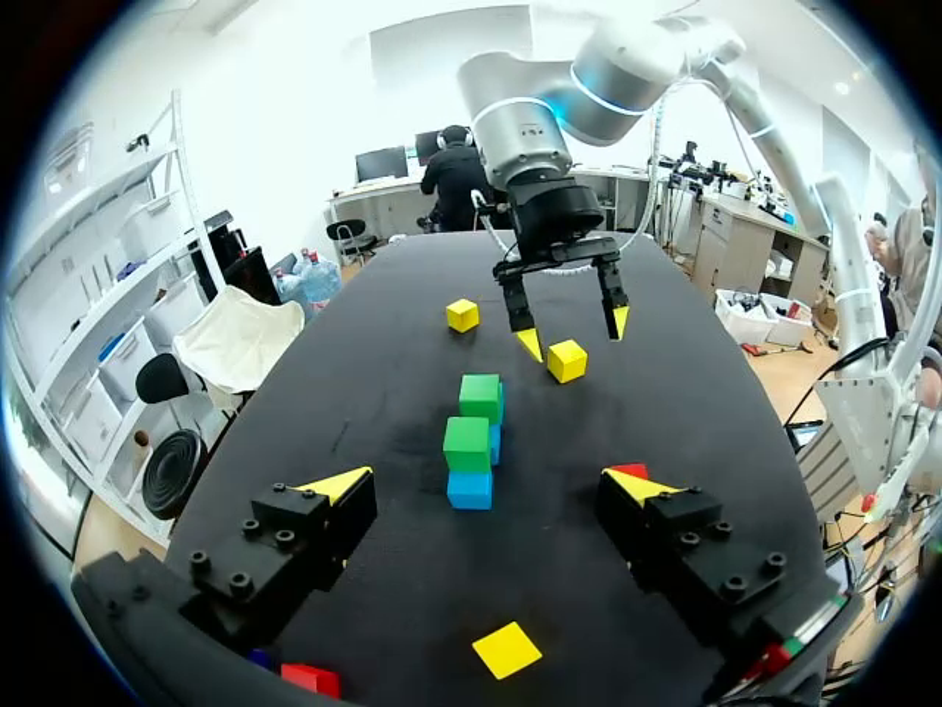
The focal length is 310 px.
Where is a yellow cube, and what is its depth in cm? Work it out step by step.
Position in the image: (567, 361)
Opposite edges: (567, 340), (567, 382)
Size in pixels = 382 − 340 = 42 px
Physical size ≈ 4.4 cm
Depth = focal length × physical size ÷ size in pixels = 310 × 4.4 ÷ 42 = 32.5 cm
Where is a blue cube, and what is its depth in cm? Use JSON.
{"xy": [468, 489], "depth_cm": 21.0}
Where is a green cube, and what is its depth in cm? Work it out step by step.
Position in the image: (465, 448)
Opposite edges: (467, 417), (467, 472)
Size in pixels = 472 − 417 = 55 px
Physical size ≈ 4.0 cm
Depth = focal length × physical size ÷ size in pixels = 310 × 4.0 ÷ 55 = 22.5 cm
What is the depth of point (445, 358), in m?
0.375
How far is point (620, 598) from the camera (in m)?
0.156
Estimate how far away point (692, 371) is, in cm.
31.8
